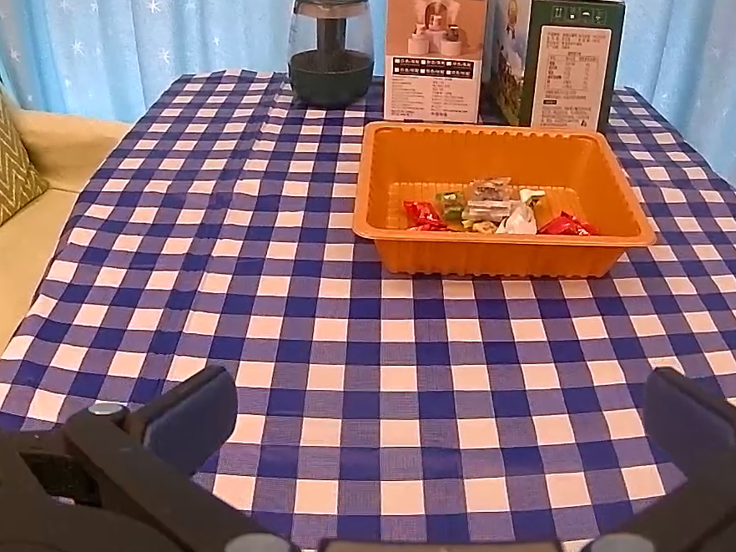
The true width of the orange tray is 27.5 cm.
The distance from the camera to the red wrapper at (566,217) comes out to 64.3 cm.
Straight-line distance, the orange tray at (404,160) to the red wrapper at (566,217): 19.4 cm.
